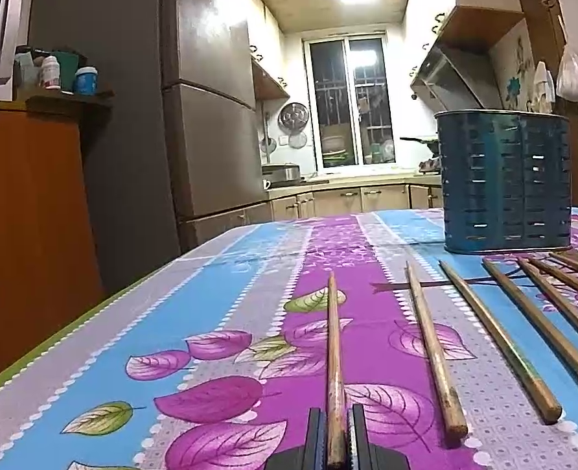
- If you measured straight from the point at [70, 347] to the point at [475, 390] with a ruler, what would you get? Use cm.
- 25.5 cm
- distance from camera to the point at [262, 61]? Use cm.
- 258.9 cm
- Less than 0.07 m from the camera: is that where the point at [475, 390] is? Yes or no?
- No
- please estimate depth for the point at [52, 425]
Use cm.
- 14.5 cm
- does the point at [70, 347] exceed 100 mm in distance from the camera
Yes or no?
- Yes
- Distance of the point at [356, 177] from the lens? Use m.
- 3.375 m
